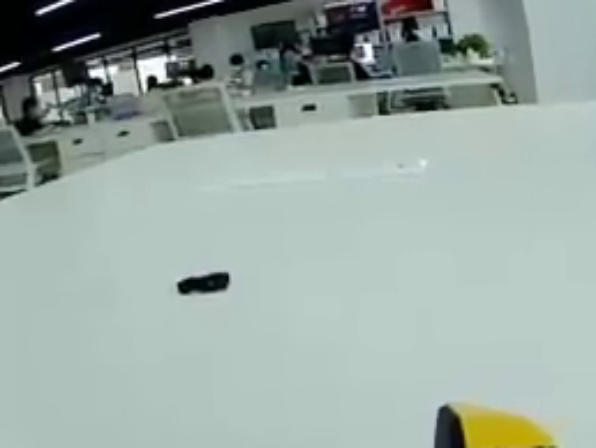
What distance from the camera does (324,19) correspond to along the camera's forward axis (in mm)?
4959

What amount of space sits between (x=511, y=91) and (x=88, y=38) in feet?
13.448

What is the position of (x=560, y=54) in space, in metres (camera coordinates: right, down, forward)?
(1.547, -0.912, 2.370)

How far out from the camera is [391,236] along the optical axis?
0.357m

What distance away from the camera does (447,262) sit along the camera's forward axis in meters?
0.300

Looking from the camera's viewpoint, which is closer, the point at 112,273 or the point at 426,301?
the point at 426,301

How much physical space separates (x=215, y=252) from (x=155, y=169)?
1.542 ft

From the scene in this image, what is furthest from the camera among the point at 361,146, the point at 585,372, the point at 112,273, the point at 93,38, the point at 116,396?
the point at 93,38

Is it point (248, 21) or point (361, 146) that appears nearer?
point (361, 146)

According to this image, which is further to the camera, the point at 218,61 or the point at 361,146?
the point at 218,61

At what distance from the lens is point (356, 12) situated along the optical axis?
16.080ft

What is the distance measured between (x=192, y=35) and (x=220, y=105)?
246.2 centimetres

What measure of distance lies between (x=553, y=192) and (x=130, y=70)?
192.82 inches

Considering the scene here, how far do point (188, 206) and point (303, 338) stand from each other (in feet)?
1.027

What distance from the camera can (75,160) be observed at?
3.043 metres

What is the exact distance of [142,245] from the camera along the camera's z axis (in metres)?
0.406

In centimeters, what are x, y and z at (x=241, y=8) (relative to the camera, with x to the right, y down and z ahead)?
(-53.8, -234.9, 491.5)

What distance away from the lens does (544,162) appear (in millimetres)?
498

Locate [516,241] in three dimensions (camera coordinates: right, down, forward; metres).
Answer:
(0.152, 0.013, 0.313)

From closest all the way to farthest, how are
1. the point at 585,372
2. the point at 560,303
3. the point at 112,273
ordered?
the point at 585,372 → the point at 560,303 → the point at 112,273

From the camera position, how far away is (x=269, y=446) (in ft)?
0.545

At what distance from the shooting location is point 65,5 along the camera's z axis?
4388 mm

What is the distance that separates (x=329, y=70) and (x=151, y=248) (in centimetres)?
454.9
